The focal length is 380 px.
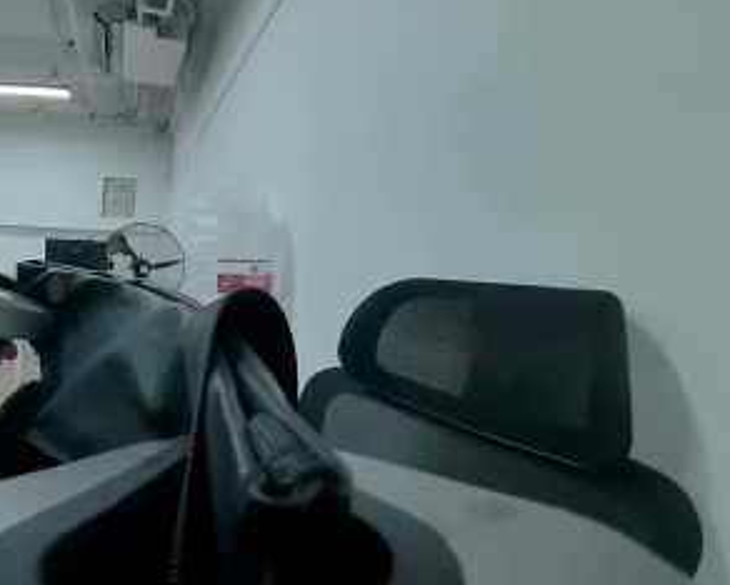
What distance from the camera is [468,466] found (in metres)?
0.457

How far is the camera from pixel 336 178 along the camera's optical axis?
957 mm

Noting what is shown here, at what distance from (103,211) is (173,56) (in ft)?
8.378

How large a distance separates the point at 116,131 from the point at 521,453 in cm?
558.3

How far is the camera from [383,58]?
0.768 m

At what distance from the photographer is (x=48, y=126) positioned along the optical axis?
3515 millimetres

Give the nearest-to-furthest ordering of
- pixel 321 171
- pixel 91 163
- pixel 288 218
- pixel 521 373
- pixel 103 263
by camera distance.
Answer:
pixel 521 373, pixel 321 171, pixel 288 218, pixel 103 263, pixel 91 163

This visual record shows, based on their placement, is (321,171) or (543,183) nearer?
(543,183)

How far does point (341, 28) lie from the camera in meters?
0.904

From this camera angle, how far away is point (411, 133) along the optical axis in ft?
2.348

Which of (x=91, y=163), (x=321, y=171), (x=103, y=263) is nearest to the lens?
(x=321, y=171)

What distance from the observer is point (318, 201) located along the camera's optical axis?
1.038 m

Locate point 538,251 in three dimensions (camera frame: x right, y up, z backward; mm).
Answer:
(230, 50, -515)

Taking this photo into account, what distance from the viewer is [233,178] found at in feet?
6.013

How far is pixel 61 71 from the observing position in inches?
121.72

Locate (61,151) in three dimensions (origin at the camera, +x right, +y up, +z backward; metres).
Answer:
(-3.903, 1.909, -3.664)

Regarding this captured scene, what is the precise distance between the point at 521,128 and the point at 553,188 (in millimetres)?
101

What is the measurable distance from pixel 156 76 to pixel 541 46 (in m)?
3.857

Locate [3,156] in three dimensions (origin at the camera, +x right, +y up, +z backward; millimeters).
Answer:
(-4563, 1798, -3181)

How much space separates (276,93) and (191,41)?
285.0 cm

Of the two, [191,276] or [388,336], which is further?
[191,276]

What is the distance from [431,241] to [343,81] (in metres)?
0.523

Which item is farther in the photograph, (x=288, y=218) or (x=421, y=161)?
(x=288, y=218)
